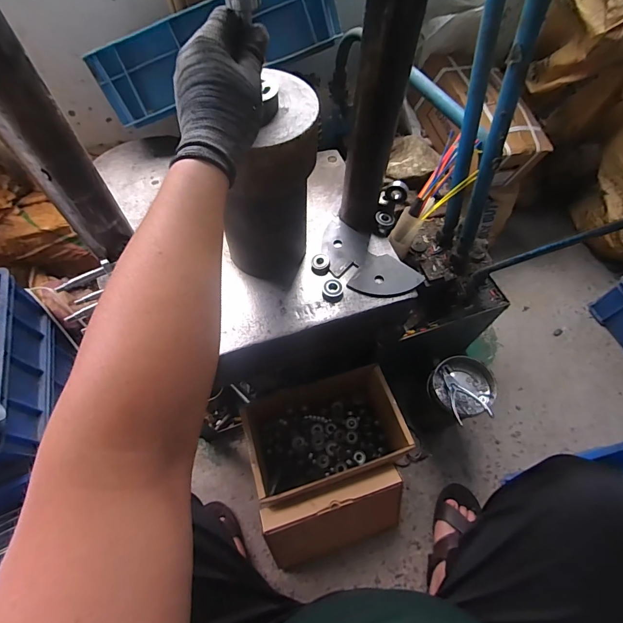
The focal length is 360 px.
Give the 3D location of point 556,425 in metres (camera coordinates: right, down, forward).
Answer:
(0.650, 0.303, 0.960)

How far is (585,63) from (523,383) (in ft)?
2.61

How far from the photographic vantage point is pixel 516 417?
0.96m

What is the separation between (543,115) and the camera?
42.08 inches

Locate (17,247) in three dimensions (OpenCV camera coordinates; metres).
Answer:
(-0.716, -0.156, 0.889)

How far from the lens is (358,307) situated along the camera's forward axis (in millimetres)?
582

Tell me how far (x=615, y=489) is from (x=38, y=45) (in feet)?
4.14

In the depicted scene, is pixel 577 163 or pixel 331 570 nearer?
pixel 331 570

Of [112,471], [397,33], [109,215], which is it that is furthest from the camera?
[109,215]

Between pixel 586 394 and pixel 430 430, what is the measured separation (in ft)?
1.54

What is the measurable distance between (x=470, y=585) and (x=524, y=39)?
64.1 centimetres

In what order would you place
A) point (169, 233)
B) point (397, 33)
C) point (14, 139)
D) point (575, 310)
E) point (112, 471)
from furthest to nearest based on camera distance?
point (575, 310), point (397, 33), point (14, 139), point (169, 233), point (112, 471)

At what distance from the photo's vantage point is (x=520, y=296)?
44.57 inches

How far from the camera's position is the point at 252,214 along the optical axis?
0.47 metres

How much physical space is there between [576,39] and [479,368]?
0.84 m

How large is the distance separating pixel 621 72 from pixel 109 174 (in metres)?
1.16

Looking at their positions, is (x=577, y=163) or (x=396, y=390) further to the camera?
(x=577, y=163)

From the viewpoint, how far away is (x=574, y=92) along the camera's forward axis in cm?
96.5

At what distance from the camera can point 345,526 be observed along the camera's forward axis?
767mm

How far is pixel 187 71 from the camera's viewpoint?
325mm

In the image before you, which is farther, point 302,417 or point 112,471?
point 302,417

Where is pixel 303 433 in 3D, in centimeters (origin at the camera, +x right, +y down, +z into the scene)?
(-2.0, 28.8, 85.9)

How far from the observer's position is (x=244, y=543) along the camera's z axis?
804 mm
